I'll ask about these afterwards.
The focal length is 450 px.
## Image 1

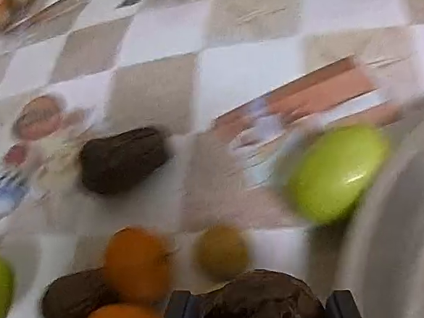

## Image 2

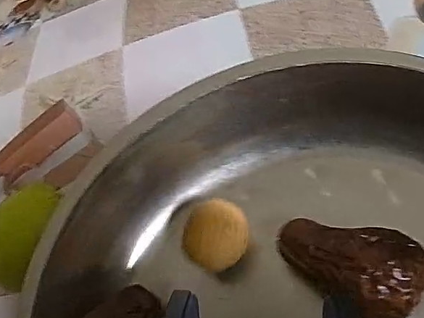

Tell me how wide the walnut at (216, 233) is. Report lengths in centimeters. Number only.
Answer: 2.8
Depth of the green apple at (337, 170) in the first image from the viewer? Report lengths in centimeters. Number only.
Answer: 18.3
